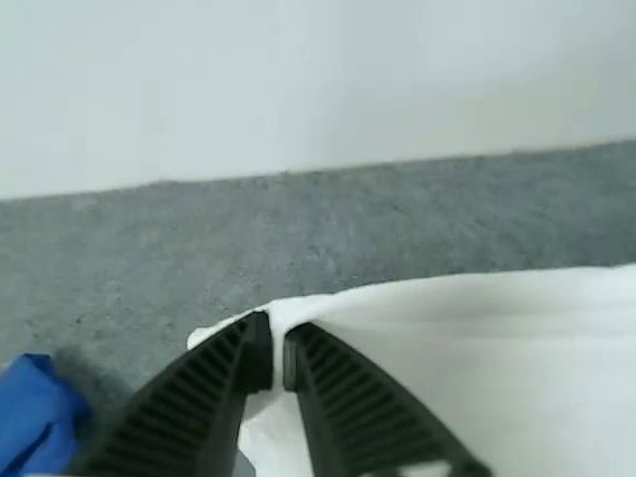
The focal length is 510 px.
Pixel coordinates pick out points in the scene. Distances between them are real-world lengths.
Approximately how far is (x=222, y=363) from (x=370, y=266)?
0.300 metres

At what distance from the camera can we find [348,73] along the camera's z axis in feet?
1.261

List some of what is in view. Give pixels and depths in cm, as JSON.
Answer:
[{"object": "blue shirt", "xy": [9, 428], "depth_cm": 27.9}]

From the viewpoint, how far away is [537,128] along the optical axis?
0.453 m

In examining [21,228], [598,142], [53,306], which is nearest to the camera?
[53,306]

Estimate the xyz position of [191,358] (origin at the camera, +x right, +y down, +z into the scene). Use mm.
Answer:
(-27, 26, 108)

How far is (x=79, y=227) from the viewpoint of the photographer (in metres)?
0.426

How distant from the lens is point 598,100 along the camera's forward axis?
17.07 inches

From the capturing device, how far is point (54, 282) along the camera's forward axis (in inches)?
15.62

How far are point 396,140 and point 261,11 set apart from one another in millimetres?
163

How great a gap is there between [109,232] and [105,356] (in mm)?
110

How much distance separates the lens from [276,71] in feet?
1.236

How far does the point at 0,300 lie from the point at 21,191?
107 millimetres

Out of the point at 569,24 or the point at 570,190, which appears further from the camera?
the point at 570,190

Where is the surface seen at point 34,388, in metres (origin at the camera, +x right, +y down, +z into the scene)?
(-0.171, 0.090, 0.301)

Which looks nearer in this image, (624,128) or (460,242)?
(460,242)

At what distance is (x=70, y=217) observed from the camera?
432mm

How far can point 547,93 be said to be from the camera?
1.385 ft
